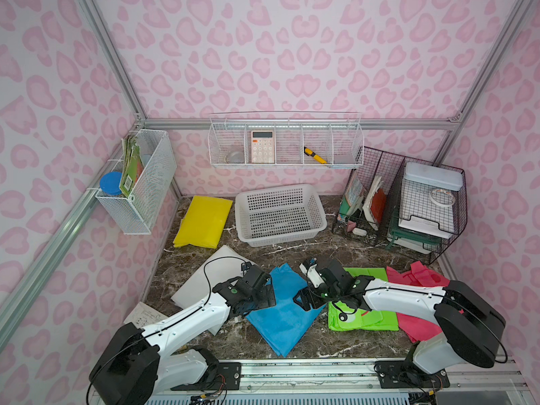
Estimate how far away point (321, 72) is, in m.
0.859
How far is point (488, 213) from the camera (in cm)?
87.7
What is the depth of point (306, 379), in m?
0.745
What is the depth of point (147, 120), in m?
0.954
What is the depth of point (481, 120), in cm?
89.0
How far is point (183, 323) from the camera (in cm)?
49.0
